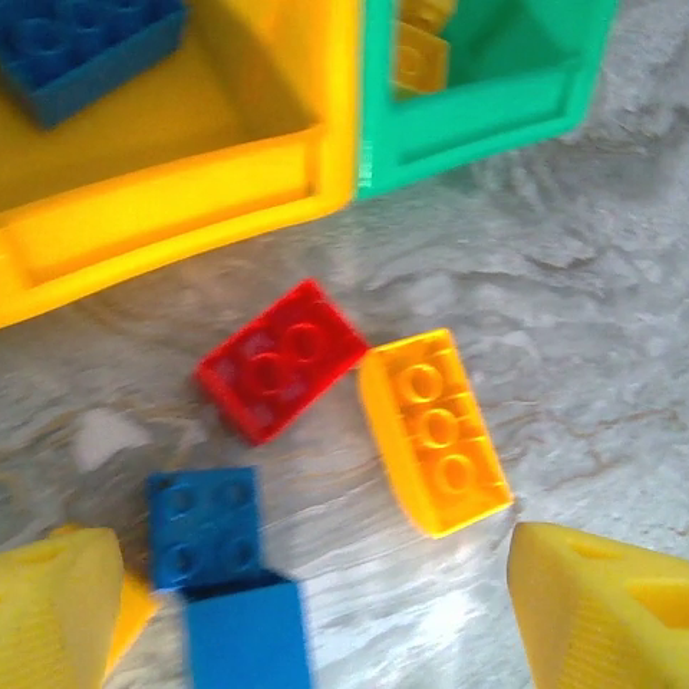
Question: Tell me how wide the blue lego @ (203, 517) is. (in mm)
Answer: Approx. 31 mm

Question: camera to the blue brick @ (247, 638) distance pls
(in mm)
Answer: Approx. 144 mm

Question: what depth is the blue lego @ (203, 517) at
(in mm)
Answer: Approx. 159 mm

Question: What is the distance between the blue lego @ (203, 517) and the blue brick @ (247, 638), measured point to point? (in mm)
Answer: Approx. 34 mm

